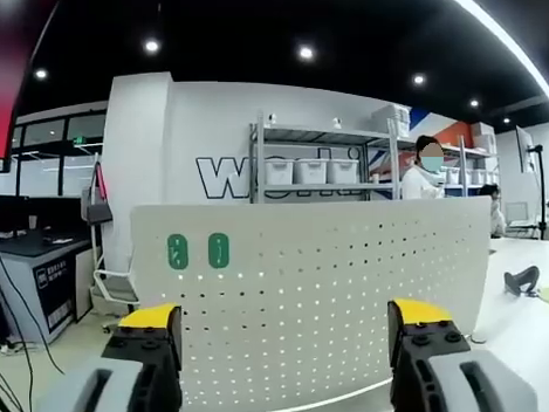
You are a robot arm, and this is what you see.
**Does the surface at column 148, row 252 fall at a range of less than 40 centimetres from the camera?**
Yes

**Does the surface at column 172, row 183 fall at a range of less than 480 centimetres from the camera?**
Yes

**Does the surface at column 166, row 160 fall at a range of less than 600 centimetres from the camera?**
Yes

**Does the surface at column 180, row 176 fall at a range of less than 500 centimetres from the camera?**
Yes

